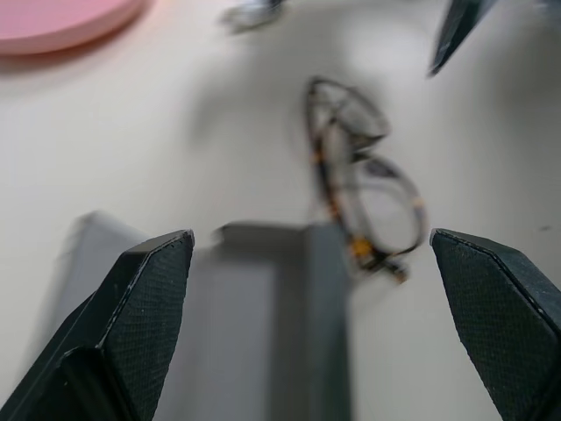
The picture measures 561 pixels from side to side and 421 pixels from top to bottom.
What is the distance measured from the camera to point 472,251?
0.082 metres

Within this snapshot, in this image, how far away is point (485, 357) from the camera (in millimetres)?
76

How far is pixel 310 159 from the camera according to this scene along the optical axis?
0.659ft

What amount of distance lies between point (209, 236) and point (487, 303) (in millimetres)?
129

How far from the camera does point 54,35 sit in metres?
0.230

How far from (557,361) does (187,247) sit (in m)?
0.088

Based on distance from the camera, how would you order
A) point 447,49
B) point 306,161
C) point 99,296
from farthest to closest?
point 306,161
point 447,49
point 99,296

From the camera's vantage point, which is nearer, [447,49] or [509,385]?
[509,385]

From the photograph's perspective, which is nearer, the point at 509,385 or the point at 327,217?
the point at 509,385

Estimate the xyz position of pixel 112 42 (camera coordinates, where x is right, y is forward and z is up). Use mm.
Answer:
(-135, 273, 137)

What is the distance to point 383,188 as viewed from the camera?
190 millimetres

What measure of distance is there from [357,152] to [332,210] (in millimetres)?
43

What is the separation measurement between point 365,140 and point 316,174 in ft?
0.126

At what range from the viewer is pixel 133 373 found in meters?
0.064

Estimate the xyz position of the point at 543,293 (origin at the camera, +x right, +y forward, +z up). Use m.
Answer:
(0.049, 0.063, -0.015)

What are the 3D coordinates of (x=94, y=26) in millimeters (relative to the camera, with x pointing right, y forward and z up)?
(-132, 241, 132)

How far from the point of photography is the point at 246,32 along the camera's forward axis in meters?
0.269

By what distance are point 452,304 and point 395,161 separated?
121 millimetres

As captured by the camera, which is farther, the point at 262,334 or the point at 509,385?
the point at 262,334

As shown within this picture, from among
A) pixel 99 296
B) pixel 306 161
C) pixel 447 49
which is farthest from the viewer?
pixel 306 161

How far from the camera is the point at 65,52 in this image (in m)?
0.268

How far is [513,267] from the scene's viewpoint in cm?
7.0
